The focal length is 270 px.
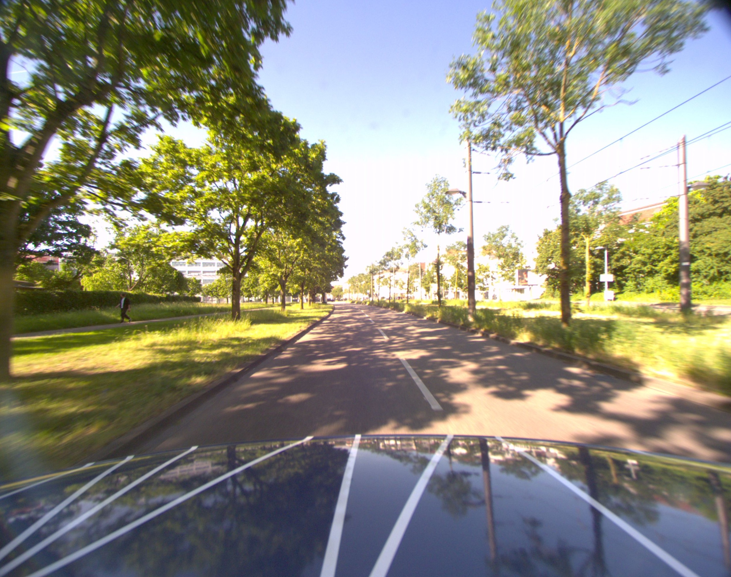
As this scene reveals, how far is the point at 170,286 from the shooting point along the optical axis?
48.9 metres

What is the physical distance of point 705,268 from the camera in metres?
24.1

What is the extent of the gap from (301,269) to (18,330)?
19.5 metres

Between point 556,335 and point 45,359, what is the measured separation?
12672mm

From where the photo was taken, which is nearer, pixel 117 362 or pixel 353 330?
pixel 117 362

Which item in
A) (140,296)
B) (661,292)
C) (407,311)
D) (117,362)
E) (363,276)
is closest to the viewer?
(117,362)

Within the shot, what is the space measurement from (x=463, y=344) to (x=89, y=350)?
11.5 meters

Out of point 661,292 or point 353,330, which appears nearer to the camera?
point 353,330

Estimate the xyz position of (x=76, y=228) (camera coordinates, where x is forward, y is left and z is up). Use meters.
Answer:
(22.78, 24.59, 5.10)

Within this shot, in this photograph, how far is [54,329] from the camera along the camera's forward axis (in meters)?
12.3

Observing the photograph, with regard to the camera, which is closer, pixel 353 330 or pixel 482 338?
pixel 482 338

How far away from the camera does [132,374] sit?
5401 millimetres

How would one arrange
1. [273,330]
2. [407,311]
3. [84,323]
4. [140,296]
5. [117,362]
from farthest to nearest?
[140,296]
[407,311]
[84,323]
[273,330]
[117,362]

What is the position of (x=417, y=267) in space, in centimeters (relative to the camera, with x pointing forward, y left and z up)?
(5485, -1031, 415)

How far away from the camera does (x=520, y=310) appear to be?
21638 mm

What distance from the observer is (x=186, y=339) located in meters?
9.27

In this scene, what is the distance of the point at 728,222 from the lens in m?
25.6

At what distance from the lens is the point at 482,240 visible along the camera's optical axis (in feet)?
92.9

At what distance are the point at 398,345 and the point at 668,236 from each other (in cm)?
3552

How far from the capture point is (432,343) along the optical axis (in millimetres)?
9037

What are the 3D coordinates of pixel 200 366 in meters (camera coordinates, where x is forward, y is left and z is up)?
(6.06, 3.76, -1.77)

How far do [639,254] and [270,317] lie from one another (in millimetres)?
38502

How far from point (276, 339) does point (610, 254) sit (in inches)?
1521
